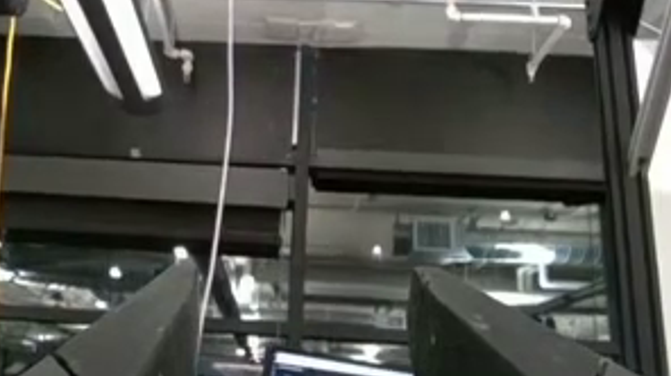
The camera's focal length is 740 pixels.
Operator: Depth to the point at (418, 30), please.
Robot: 3.43 m
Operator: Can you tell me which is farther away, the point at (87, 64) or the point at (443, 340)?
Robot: The point at (87, 64)
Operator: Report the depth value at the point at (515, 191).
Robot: 3.63 m
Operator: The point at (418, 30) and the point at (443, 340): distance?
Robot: 3.44 m
